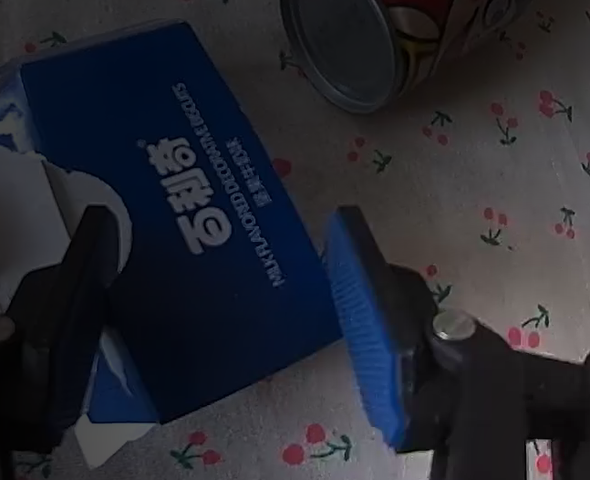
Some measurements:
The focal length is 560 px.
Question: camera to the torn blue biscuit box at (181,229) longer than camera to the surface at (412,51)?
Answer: no

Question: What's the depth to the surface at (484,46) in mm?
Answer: 201 millimetres

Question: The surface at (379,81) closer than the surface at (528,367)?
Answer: no

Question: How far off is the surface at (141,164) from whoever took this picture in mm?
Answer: 114 millimetres

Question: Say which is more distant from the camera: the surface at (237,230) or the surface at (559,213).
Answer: the surface at (559,213)

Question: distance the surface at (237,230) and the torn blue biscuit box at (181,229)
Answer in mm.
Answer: 12 millimetres

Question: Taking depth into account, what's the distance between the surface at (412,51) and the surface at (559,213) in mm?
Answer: 91 millimetres

